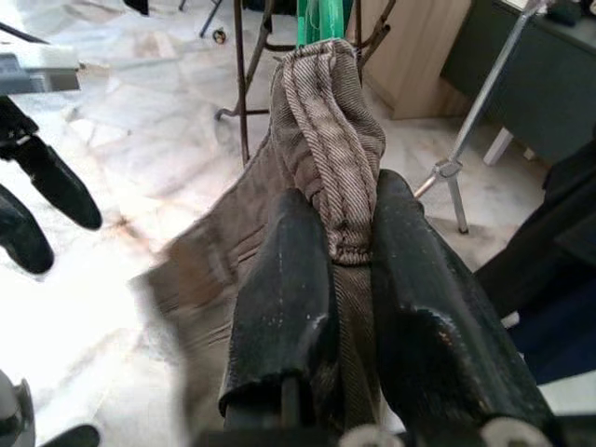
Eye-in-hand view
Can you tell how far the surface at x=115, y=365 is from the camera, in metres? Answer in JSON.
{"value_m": 0.820}
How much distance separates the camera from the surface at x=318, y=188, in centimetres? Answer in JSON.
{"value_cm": 7.7}
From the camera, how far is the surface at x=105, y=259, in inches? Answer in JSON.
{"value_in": 38.9}
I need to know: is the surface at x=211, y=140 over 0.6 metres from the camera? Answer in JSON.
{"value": true}
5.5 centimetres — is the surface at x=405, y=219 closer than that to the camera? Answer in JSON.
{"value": false}
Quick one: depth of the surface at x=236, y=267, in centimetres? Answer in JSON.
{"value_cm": 14.3}
